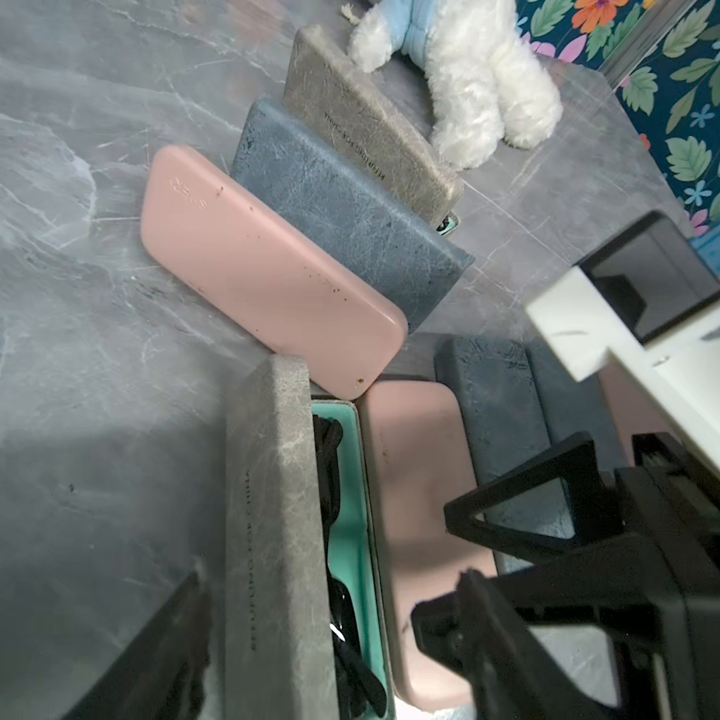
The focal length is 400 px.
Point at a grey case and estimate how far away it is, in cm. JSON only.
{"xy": [334, 98], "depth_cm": 29.3}
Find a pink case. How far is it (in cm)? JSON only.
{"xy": [214, 236], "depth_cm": 22.4}
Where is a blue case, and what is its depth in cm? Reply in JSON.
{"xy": [334, 203], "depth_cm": 25.4}
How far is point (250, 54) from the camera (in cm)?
38.5
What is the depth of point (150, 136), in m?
0.308
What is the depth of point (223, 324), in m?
0.267
